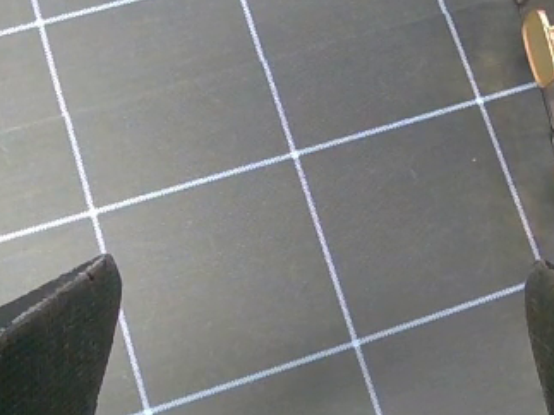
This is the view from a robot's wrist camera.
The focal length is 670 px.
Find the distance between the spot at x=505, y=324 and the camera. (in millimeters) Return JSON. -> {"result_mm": 347}
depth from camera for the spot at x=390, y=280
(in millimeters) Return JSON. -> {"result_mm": 350}
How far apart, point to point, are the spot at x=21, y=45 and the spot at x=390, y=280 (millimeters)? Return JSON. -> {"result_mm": 232}
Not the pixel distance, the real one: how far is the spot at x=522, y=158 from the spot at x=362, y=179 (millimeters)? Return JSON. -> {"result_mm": 91}
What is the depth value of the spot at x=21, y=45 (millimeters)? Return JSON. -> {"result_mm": 367}
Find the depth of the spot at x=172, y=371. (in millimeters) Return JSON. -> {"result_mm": 340}
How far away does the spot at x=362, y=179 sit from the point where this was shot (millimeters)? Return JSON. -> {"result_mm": 359}
